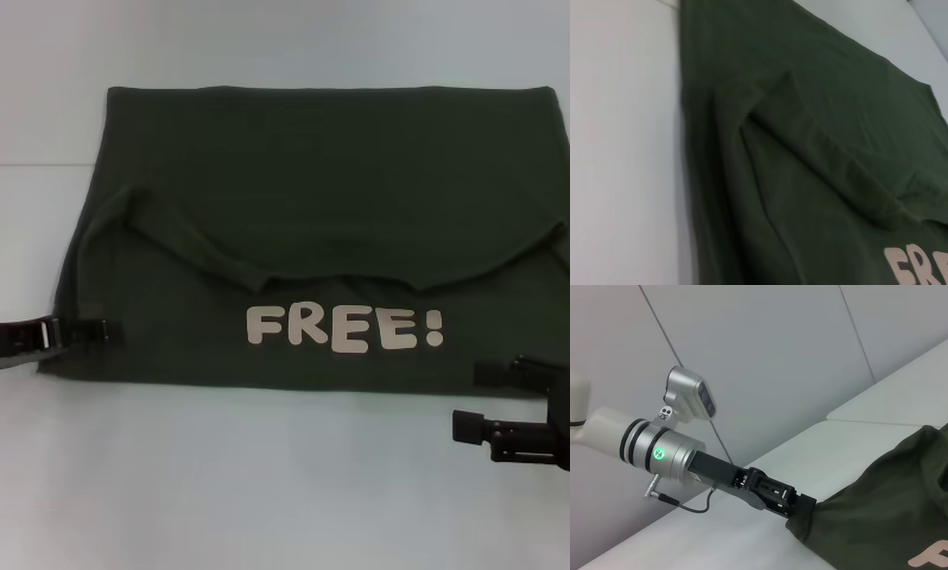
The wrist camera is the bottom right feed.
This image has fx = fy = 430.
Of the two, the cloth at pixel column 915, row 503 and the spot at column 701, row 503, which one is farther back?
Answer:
the spot at column 701, row 503
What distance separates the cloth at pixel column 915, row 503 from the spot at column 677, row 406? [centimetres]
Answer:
30.2 cm
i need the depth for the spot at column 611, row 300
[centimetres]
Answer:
81.1 cm
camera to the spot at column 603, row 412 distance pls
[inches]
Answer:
20.0 in
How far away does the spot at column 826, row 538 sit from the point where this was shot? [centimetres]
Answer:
48.6 cm
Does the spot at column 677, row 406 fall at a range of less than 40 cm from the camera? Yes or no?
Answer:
no
